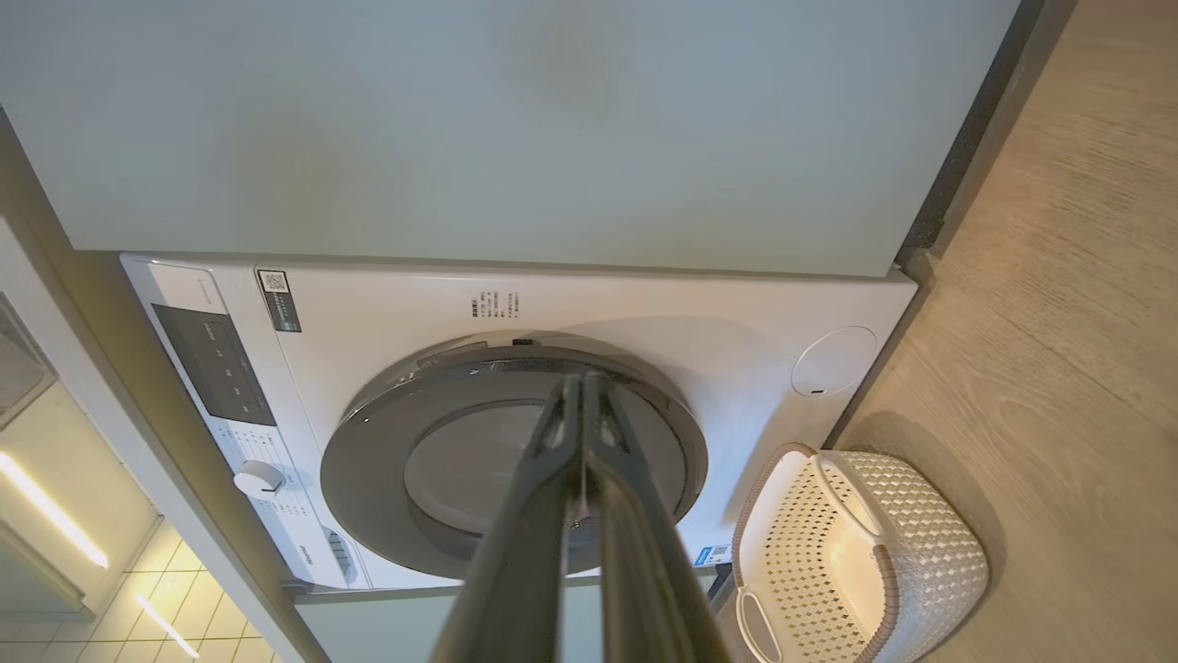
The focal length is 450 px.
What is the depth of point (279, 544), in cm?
64.3
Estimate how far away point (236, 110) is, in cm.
31.5
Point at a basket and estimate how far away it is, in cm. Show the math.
Pixel: (860, 572)
Opposite edges: (733, 553), (983, 553)
Size in the image = 983 - 733 = 250 px
Real size ≈ 31.3 cm
Distance from the camera = focal length × real size / size in the image = 450 × 31.3 / 250 = 56.3 cm
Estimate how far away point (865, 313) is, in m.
0.517
